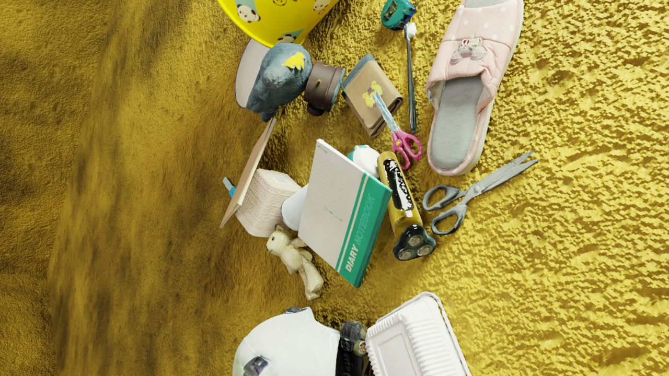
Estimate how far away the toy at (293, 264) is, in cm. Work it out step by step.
Edges: (269, 235), (319, 296)
Physical size across the view ≈ 14.5 cm
Size in the image = √((319 - 269)² + (296 - 235)²) = 79 px
Focal length ≈ 480 px
Distance = focal length · physical size / size in the image = 480 · 14.5 / 79 = 88.1 cm
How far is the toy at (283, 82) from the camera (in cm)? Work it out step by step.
Edges: (295, 43), (265, 122)
Physical size across the view ≈ 15.5 cm
Size in the image = √((295 - 265)² + (122 - 43)²) = 85 px
Distance = focal length · physical size / size in the image = 480 · 15.5 / 85 = 87.5 cm
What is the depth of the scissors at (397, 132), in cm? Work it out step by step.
Edges: (375, 90), (415, 160)
Physical size across the view ≈ 12.4 cm
Size in the image = √((415 - 375)² + (160 - 90)²) = 81 px
Distance = focal length · physical size / size in the image = 480 · 12.4 / 81 = 73.5 cm
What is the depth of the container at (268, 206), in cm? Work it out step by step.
Edges: (282, 172), (252, 235)
Physical size across the view ≈ 13.9 cm
Size in the image = √((282 - 252)² + (235 - 172)²) = 70 px
Distance = focal length · physical size / size in the image = 480 · 13.9 / 70 = 95.3 cm
